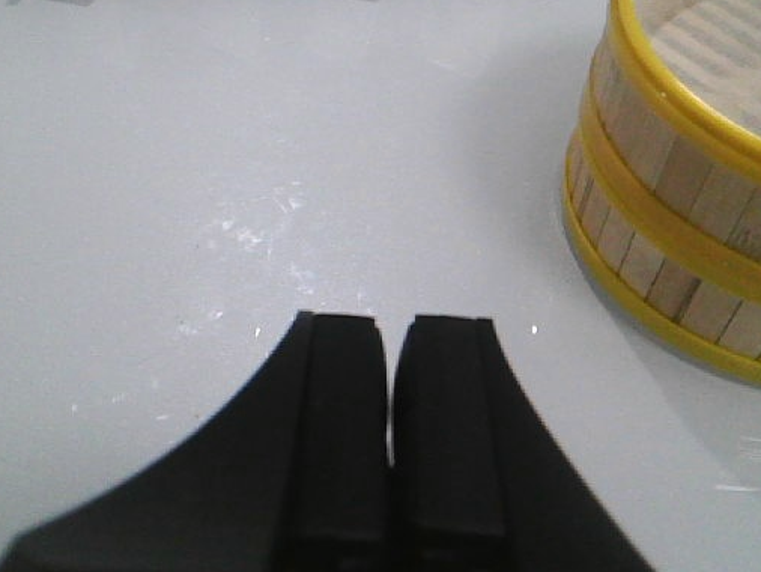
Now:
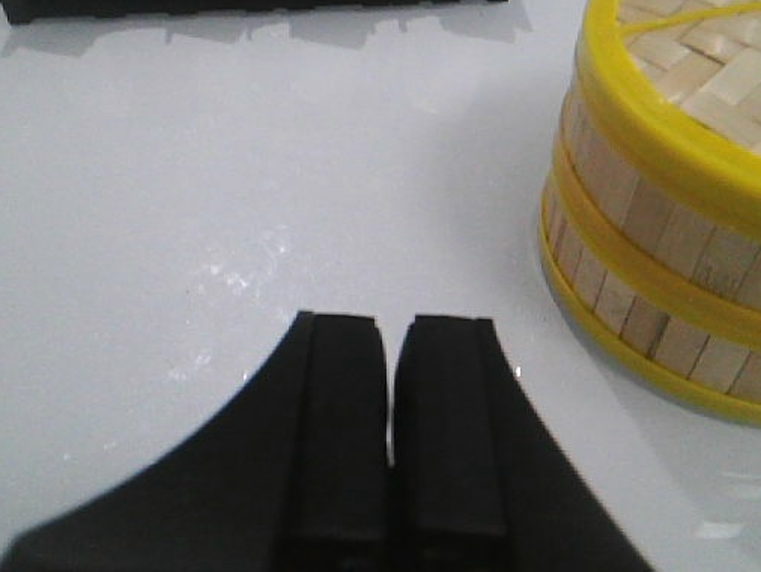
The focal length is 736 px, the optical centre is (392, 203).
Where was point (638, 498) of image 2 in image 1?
[661, 465]
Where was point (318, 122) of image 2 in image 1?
[333, 76]
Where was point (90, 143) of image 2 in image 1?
[99, 94]
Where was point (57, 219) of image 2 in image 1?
[66, 171]
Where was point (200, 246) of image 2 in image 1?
[212, 201]
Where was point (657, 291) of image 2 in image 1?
[689, 252]
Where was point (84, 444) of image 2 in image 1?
[93, 399]
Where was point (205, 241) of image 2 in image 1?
[216, 196]
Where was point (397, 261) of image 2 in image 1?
[414, 219]
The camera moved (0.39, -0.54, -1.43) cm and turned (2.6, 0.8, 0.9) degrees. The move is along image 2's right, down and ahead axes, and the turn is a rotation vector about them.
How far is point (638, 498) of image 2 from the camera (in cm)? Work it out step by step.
Match in image 1: (661, 465)
Lens distortion: small
With the camera's turn undone = (661, 465) rotated by (-2.6, -0.8, -0.9) degrees = (658, 498)
Shift in x = 658 - 638 = 20 px
Pixels from centre = 658 - 392 = 266 px
Depth = (focal length * move right - pixels from centre * move ahead) / shift = (736 * 0.39 - 266 * (-1.43)) / 20 = (287.04 - (-380.38)) / 20 = 667.42 / 20 = 33.4 cm
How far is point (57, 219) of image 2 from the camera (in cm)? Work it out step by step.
Match in image 1: (66, 171)
Lens distortion: small
With the camera's turn undone = (66, 171) rotated by (-2.6, -0.8, -0.9) degrees = (54, 210)
Shift in y = 210 - 219 = -9 px, too small to triangulate
Depth by eye: about 44.4 cm
